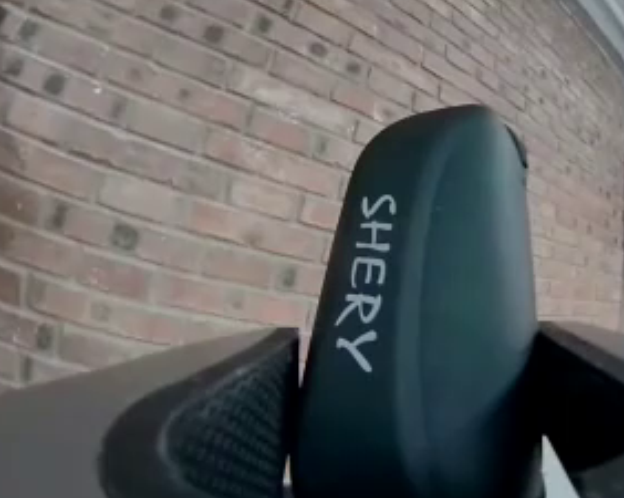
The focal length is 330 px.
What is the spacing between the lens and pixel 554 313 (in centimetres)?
87.0

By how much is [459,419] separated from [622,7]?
1794 mm

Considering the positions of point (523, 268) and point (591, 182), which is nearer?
point (523, 268)

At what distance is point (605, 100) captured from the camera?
38.23 inches

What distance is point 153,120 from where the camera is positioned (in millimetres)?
497

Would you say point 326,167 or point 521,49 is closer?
point 326,167

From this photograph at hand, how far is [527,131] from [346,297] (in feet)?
3.180

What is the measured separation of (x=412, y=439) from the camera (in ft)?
0.295

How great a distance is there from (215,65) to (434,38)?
20.16 inches

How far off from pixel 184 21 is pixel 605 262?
1.512 metres

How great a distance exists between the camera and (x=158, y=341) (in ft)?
1.753

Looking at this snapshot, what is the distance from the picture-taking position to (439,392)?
9.0 cm

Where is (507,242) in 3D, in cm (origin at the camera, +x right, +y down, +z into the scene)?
(6.1, 0.0, 9.4)

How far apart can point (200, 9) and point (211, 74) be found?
0.121 m

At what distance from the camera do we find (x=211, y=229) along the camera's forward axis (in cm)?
54.5

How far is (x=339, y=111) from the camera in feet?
1.942

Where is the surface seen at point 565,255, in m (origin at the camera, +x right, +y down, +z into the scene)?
(0.793, 0.062, 0.878)

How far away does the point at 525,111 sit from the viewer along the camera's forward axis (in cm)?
77.6

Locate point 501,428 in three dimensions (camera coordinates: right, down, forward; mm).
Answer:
(53, 58, 89)

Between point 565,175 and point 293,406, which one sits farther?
point 565,175

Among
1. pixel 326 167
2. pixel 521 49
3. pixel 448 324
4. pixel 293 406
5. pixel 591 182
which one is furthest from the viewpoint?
pixel 591 182

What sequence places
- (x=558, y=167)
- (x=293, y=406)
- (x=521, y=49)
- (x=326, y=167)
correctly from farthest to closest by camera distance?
(x=558, y=167) > (x=521, y=49) > (x=326, y=167) > (x=293, y=406)

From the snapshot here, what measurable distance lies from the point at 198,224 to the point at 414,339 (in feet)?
1.620
